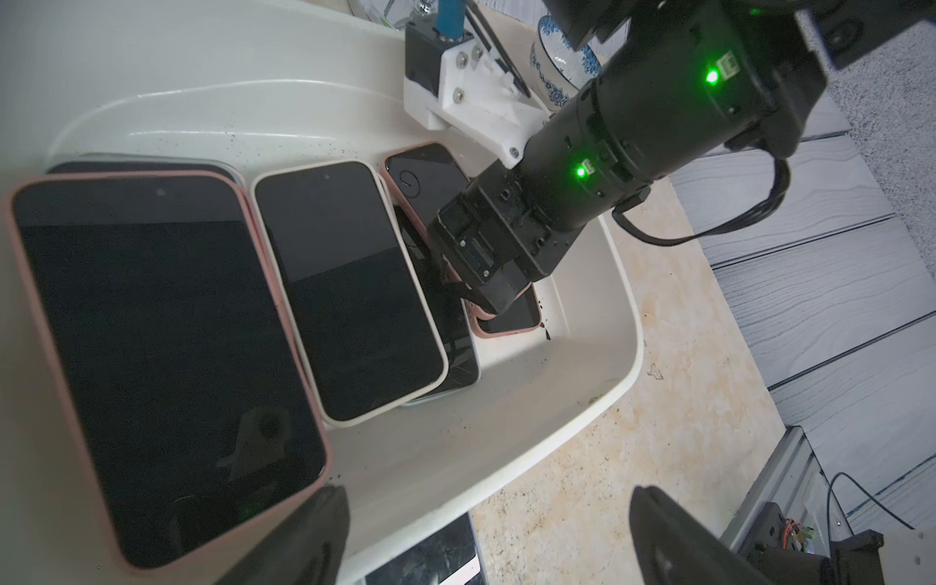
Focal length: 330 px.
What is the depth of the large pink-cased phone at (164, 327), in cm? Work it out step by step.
Real size ≈ 14.4 cm
Endpoints: (114, 176), (232, 529)
Size in pixels = √((232 - 114)² + (529 - 176)²) = 372 px
Depth = focal length · real size / size in pixels = 330 · 14.4 / 372 = 12.8 cm
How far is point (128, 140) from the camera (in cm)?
19.0
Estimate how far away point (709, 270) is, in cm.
58.0
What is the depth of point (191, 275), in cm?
13.8
